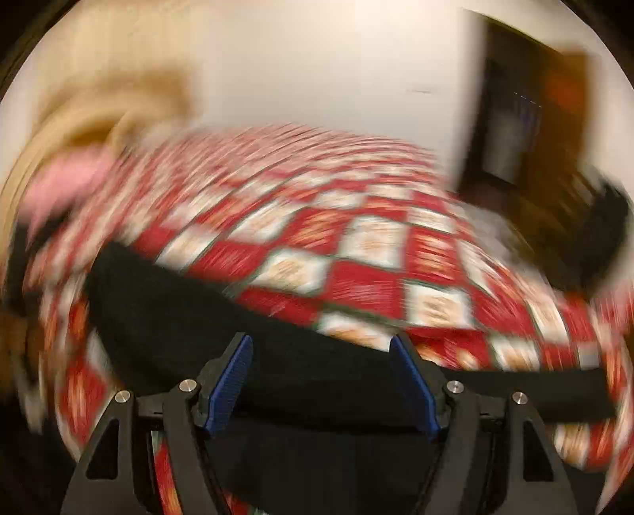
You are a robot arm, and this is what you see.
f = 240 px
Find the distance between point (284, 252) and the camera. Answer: Roughly 35.0 centimeters
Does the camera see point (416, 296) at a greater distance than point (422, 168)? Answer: No
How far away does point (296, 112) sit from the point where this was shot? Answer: Roughly 183.8 centimeters
